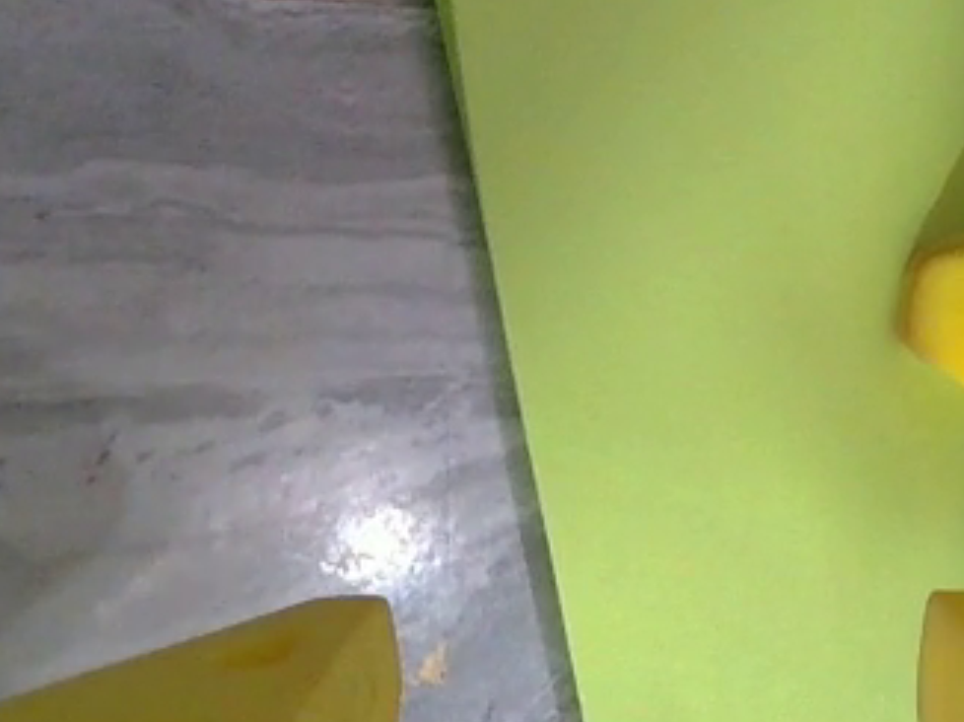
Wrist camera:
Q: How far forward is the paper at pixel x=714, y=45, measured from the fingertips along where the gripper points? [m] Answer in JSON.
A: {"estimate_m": 0.065}
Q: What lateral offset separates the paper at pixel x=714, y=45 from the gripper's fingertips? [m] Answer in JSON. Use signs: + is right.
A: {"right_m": 0.007}
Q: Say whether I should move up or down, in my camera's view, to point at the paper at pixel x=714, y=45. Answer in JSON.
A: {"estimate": "up"}
